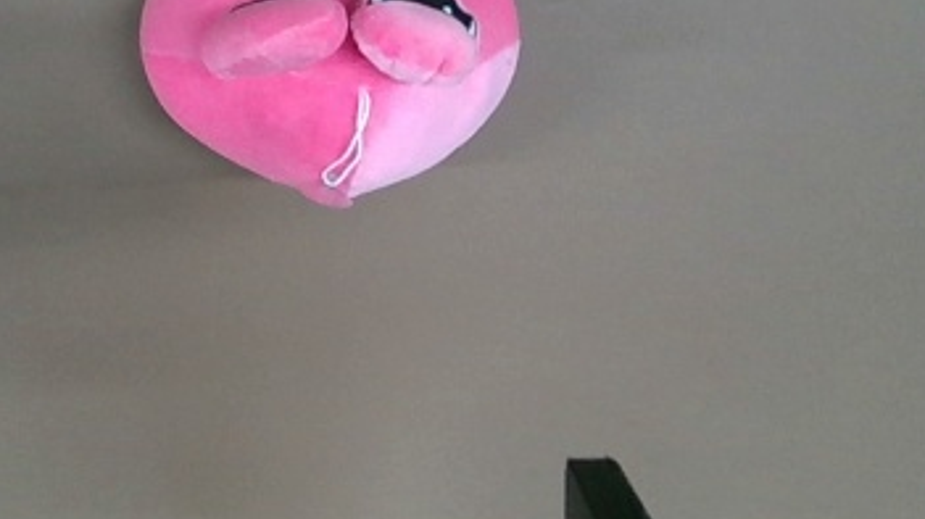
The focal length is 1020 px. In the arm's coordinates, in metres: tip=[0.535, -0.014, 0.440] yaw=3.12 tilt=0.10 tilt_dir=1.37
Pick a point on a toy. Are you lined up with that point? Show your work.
Toy: at (328, 61)
Going straight down, the gripper lands at: (313, 100)
Gap right in the image ~ 0.007 m
Gap up in the image ~ 0.019 m
Image right, in the arm's axes = (cos(yaw), sin(yaw)) = (cos(3.12), sin(3.12)) = (-1.000, 0.022)
Image up, in the arm's axes = (-sin(yaw), cos(yaw)) = (-0.022, -1.000)
Move = gap right * image right + gap up * image up = 0.007 * (-1.000, 0.022) + 0.019 * (-0.022, -1.000) = (-0.007, -0.019) m
Goal = tip + move = (0.535, -0.014) + (-0.007, -0.019) = (0.528, -0.033) m
Length of the move = sqrt((-0.007)**2 + (-0.019)**2) = 0.02025 m
Lined up (within 0.02 m)? 0.02025 >= 0.02, so no
